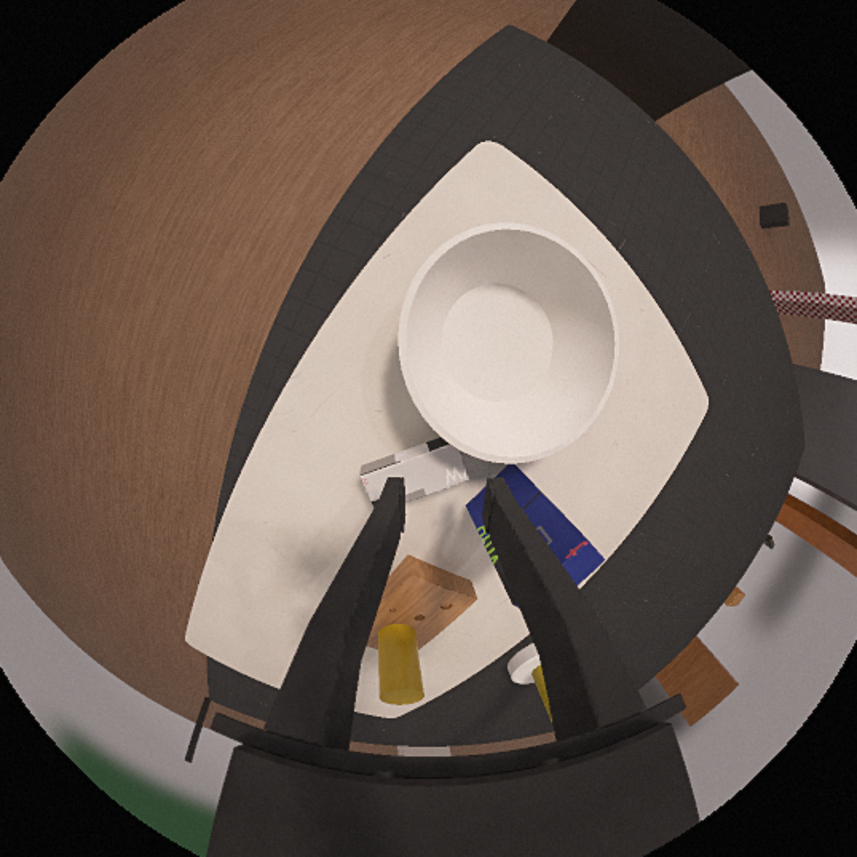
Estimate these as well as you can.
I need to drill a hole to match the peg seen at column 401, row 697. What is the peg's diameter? approximately 3.1 cm
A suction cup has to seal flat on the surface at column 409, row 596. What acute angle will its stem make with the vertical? approximately 0°
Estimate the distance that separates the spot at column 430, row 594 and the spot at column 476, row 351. approximately 17.1 cm
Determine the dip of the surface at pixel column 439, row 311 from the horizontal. approximately 50°
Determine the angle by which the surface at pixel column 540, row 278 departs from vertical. approximately 37°
